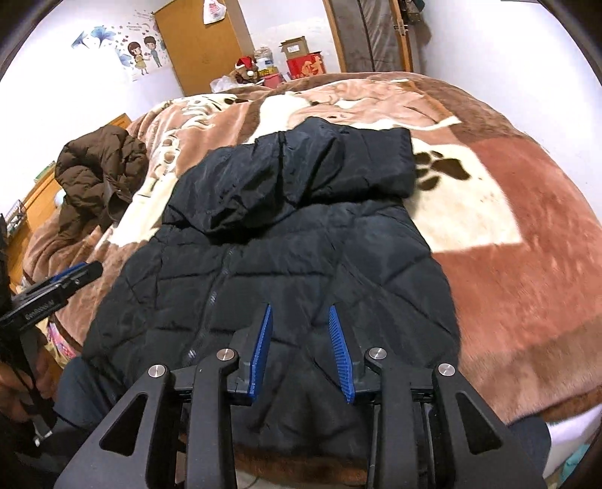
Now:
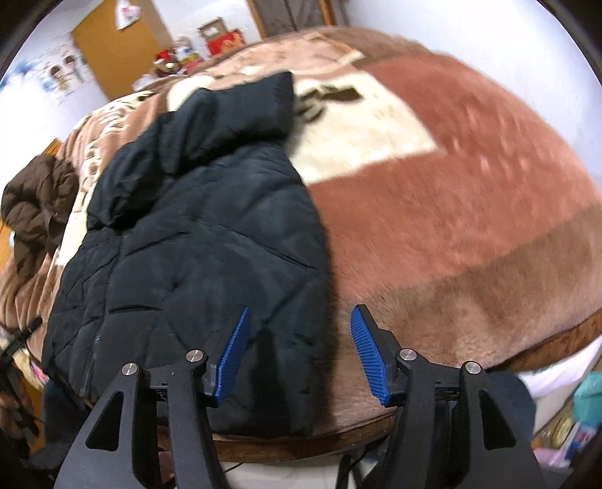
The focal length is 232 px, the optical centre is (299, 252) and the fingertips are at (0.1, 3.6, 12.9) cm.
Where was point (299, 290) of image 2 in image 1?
[443, 355]
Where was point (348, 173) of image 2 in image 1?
[461, 252]
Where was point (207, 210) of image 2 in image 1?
[346, 258]
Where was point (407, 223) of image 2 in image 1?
[500, 306]
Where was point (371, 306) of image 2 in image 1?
[476, 365]
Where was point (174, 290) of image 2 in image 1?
[312, 330]
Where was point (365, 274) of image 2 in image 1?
[475, 342]
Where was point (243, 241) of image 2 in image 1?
[397, 301]
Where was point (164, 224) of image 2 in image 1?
[293, 257]
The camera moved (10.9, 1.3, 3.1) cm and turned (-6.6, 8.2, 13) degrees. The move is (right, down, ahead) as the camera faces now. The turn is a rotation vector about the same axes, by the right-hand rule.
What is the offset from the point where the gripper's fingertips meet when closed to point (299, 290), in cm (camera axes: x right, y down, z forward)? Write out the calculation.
Same point in image 1: (443, 355)
Lens distortion: too large to triangulate
Depth by eye ≈ 14.0 cm
Right of the camera = (x - centre x) × depth / focal length = (299 - 299) × 14.0 / 232 = 0.0 cm
Down from the camera = (y - centre y) × depth / focal length = (290 - 252) × 14.0 / 232 = 2.3 cm
Offset = (right, down, depth) - fingertips = (0.0, 2.3, 14.0) - (0.1, 3.6, 12.9) = (-0.1, -1.3, 1.1) cm
Between the fingers? maybe
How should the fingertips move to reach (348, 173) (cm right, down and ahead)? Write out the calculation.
Same point in image 1: (461, 252)
Lens distortion: too large to triangulate
Depth by eye ≈ 23.7 cm
Right of the camera ≈ 5.3 cm
Down from the camera ≈ -8.6 cm
Offset = (right, down, depth) - fingertips = (5.3, -8.6, 23.7) - (0.1, 3.6, 12.9) = (5.2, -12.2, 10.8) cm
Between the fingers? no
